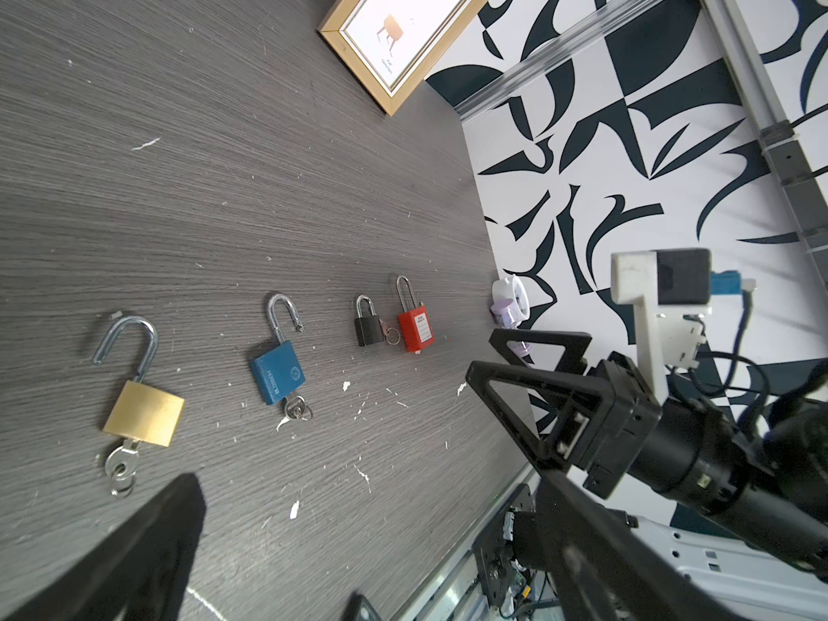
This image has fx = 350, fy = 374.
Q: Seen from the camera, is the motion left or right when the hand shifts sideways from where the blue padlock at pixel 276,369 is to where the brass padlock at pixel 145,415 is? Return JSON.
A: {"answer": "left"}
Q: To slide the brass padlock at pixel 145,415 toward the centre of the photo, which side of it should I push, left or right? Return JSON.
A: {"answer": "left"}
